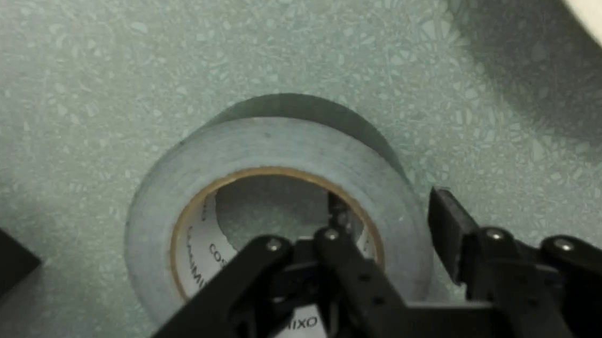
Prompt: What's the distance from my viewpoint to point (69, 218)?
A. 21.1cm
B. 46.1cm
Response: A

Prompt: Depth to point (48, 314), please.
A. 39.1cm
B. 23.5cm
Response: B

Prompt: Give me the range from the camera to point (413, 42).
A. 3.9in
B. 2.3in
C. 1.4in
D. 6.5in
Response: D

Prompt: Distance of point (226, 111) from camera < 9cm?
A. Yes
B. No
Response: B

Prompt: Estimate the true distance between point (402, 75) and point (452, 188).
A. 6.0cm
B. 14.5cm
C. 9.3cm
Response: A

